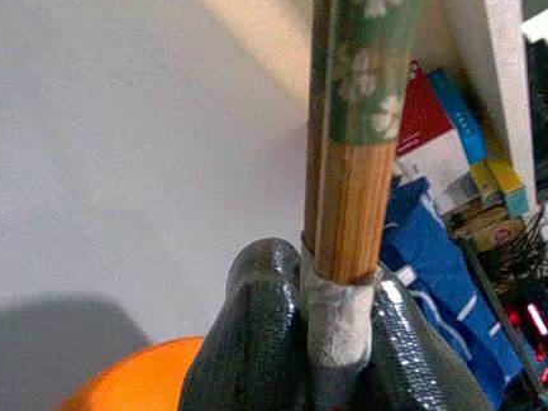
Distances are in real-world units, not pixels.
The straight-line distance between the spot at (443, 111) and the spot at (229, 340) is 34.8 in.
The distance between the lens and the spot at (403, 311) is 2.8 in.
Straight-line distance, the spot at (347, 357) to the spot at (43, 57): 12.3 in.
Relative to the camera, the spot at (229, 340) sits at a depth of 2.6 in.
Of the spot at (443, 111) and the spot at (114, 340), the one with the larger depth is the spot at (443, 111).
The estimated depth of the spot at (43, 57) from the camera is 12.4 in.
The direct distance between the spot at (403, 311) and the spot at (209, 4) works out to 28.0 in.
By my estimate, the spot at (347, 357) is 2.5 in from the camera.
